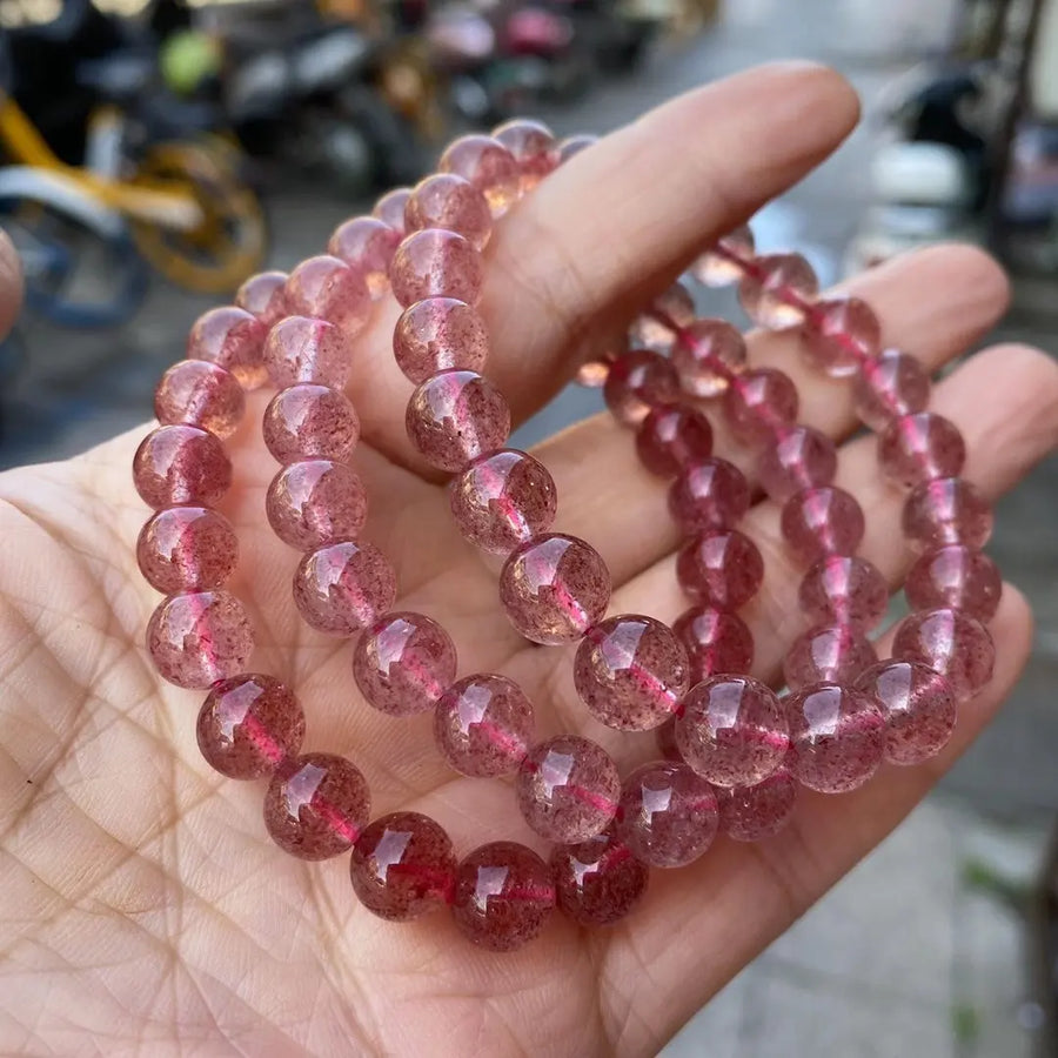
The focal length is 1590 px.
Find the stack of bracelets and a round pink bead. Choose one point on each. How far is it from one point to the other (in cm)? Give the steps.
Stack of bracelets: pixel (556, 574), depth ≈ 13.0 cm
Round pink bead: pixel (731, 730), depth ≈ 12.7 cm
Offset across the image ≈ 1.9 cm
Depth offset = 13.0 − 12.7 = 0.3 cm
Distance = √(offset across the image² + depth offset²) = √(1.9² + 0.3²) = 1.9 cm
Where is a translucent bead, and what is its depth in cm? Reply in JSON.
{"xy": [630, 673], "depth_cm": 12.8}
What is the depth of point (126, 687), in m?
0.14
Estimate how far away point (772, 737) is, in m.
0.13
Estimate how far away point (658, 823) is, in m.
0.13
